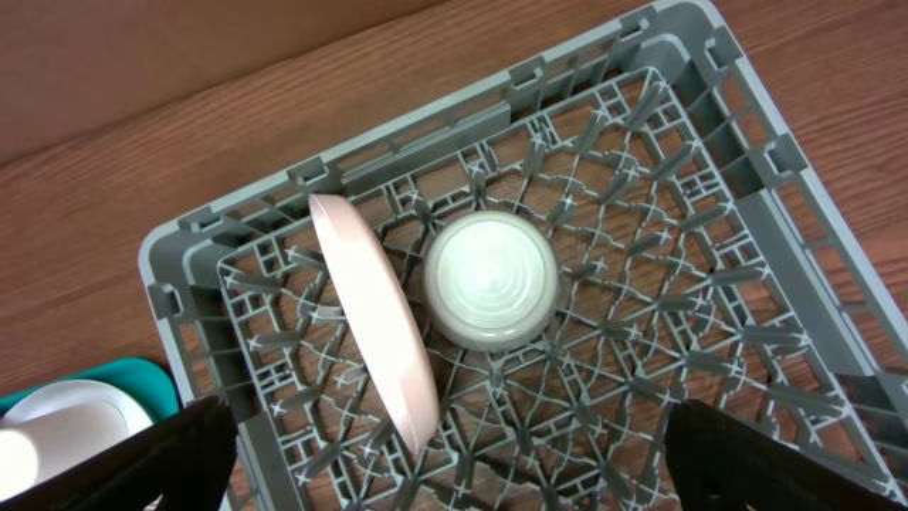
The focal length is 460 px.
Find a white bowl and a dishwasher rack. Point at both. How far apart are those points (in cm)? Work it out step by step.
White bowl: pixel (491, 281), depth: about 33.5 cm
Dishwasher rack: pixel (680, 354), depth: about 39.6 cm
Offset in the image plane: about 18.2 cm
Depth offset = 39.6 - 33.5 = 6.1 cm
Straight-line distance = sqrt(offset in the image plane^2 + depth offset^2) = sqrt(18.2^2 + 6.1^2) = 19.2 cm
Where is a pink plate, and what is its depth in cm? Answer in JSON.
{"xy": [376, 320], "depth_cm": 23.7}
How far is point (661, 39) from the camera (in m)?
0.387
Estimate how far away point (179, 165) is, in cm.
47.9
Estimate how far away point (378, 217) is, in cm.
43.9
